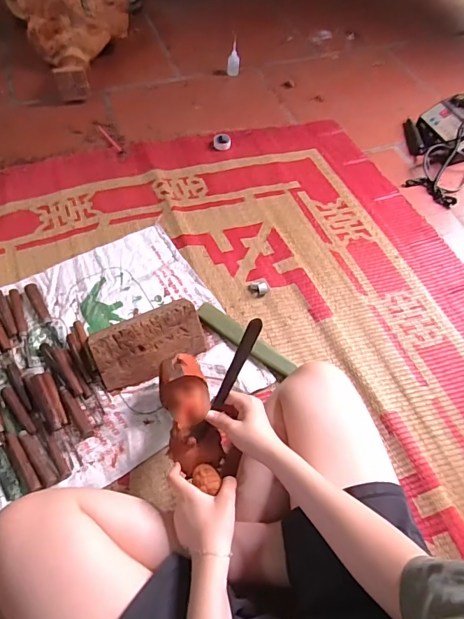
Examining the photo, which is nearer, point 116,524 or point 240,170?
point 116,524

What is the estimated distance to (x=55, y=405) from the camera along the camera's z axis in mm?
727

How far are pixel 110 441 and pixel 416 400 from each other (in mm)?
576

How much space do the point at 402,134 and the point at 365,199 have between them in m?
0.304

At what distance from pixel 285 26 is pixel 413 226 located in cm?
106.5

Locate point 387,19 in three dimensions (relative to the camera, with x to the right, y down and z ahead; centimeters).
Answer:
(63.3, -118.0, 167.9)

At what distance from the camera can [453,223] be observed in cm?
103.4

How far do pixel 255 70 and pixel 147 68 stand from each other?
1.153ft

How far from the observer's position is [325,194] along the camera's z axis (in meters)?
1.078

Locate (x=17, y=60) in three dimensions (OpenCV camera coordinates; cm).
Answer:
(-67.5, -78.2, 129.4)

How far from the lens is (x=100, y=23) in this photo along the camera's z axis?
1.252 metres

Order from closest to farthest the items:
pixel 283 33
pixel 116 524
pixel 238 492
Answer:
pixel 116 524, pixel 238 492, pixel 283 33

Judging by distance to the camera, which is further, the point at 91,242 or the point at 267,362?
the point at 91,242

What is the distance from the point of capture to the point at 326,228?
3.329 ft

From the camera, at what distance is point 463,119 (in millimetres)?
1106

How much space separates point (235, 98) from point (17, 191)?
71.0cm

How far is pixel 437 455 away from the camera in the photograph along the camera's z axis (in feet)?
2.443

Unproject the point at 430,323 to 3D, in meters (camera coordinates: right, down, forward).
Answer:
(0.431, 0.030, 0.893)

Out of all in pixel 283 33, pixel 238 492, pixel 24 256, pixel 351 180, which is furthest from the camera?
pixel 283 33

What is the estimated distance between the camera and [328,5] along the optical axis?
5.599 feet

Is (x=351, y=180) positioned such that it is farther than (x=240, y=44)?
No

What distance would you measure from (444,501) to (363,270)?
49.0cm

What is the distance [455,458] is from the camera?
0.739 metres
